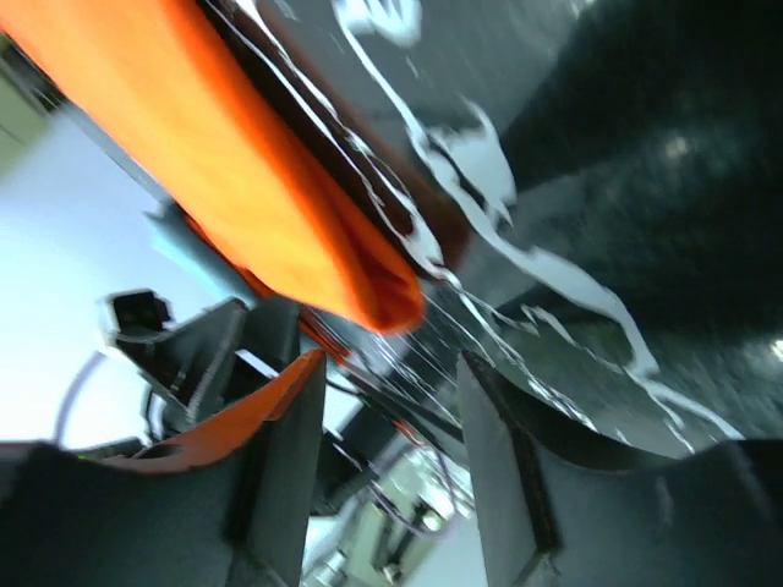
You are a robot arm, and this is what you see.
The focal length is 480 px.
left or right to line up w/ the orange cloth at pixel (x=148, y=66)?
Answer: The orange cloth at pixel (x=148, y=66)? left.
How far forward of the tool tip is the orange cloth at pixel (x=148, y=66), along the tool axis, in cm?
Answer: Something like 4.3 cm.
